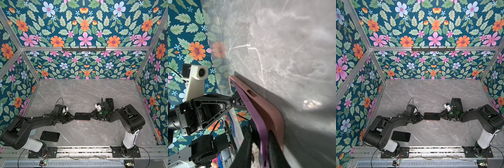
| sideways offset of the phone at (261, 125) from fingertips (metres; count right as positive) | +0.004 |
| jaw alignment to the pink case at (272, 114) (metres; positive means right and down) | [+0.014, -0.024] |
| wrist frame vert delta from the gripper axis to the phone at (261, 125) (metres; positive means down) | -0.022 |
